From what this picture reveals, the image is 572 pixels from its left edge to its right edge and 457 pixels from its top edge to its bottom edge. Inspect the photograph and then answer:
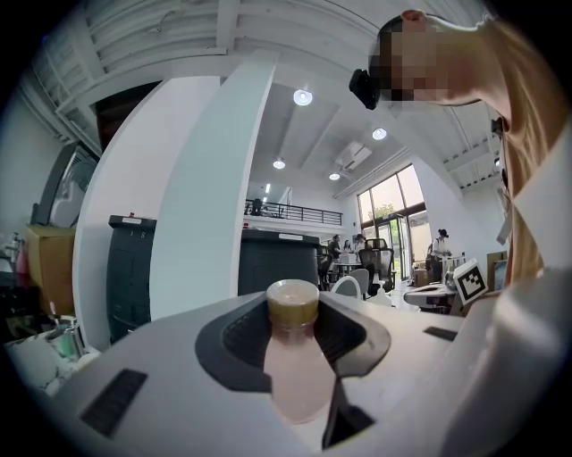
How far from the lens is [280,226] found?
17.492 feet

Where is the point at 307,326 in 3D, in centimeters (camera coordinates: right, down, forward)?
(1.1, 6.5, 7.7)

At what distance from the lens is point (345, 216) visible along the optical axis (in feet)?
19.90

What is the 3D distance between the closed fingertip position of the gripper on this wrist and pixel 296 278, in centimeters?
61.1

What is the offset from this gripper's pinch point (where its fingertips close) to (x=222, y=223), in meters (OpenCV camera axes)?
(-0.170, -0.065, 0.198)

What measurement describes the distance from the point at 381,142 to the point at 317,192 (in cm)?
328.7

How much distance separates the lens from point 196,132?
32.7 cm

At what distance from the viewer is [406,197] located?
13.010 ft

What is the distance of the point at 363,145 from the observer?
13.181ft

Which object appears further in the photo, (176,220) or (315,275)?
(315,275)

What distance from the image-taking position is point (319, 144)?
446.2 cm

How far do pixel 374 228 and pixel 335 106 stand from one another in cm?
467.4

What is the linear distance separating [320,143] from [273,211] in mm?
3203

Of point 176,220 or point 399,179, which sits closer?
point 176,220

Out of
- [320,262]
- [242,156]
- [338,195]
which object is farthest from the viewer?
[338,195]

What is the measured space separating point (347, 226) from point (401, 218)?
232.1 cm

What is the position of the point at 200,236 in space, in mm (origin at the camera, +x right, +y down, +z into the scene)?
(-211, 19, 286)

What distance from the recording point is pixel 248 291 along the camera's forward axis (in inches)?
22.43

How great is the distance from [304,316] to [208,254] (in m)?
0.29

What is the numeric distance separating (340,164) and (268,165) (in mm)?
2910

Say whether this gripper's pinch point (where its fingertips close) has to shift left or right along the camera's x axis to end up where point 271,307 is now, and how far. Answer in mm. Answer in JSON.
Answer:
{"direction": "left", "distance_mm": 20}

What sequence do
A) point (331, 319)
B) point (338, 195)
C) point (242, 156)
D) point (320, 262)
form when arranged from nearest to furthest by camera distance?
point (331, 319), point (242, 156), point (320, 262), point (338, 195)

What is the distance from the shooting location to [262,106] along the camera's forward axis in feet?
1.47

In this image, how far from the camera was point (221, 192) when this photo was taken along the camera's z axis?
0.32 m

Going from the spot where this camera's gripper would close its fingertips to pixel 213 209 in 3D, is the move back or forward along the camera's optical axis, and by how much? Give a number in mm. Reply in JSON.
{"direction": "forward", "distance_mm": 197}

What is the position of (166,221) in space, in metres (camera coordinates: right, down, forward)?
(-0.303, -0.016, 0.265)
